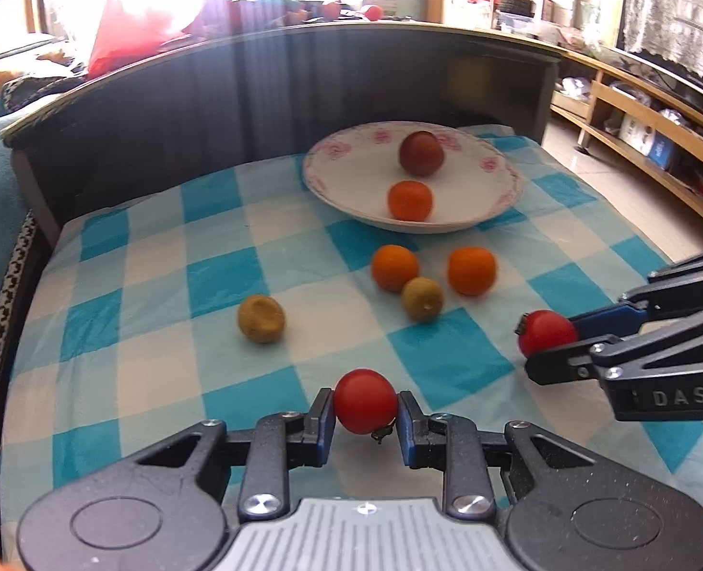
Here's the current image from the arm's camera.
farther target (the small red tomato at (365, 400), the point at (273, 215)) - The point at (273, 215)
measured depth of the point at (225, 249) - 26 centimeters
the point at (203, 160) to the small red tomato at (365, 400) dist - 29 centimeters
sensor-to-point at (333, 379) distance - 19 centimeters
